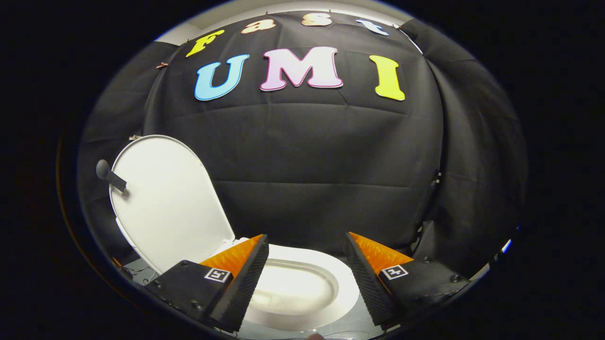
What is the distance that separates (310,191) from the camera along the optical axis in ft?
2.192

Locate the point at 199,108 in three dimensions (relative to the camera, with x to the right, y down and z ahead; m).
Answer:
(-0.553, -0.399, 0.584)

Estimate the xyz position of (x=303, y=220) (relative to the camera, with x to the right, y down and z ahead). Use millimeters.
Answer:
(-15, 238, 704)

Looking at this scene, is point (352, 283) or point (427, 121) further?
point (427, 121)

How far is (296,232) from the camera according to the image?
2.379 feet

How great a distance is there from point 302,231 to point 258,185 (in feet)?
1.093

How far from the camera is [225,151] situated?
63.8cm

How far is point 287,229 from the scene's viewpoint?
2.369ft

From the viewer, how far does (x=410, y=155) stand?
601 millimetres

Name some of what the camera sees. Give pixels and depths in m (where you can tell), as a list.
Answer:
- seat [347, 288]: 0.280 m
- knob [102, 168]
- lid [170, 203]

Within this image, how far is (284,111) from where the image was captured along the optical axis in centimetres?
59.1

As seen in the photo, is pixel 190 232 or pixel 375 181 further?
pixel 375 181

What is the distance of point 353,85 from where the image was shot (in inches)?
21.30

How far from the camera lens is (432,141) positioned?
567 millimetres

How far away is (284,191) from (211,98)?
2.146 ft

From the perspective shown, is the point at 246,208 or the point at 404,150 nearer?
the point at 404,150

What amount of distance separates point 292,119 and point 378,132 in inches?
14.71

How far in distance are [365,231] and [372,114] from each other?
2.117 ft
